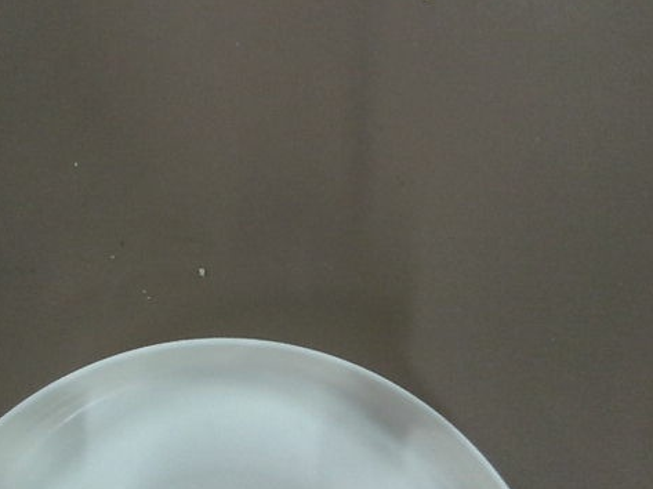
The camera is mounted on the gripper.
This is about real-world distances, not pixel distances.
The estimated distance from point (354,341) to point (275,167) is 57 millimetres.
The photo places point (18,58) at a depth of 188 millimetres.
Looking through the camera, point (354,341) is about 191 millimetres away.
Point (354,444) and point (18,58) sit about 151 millimetres from each other.
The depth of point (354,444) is 185 millimetres.
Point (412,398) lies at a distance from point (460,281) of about 41 millimetres.
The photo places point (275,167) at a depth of 192 millimetres.
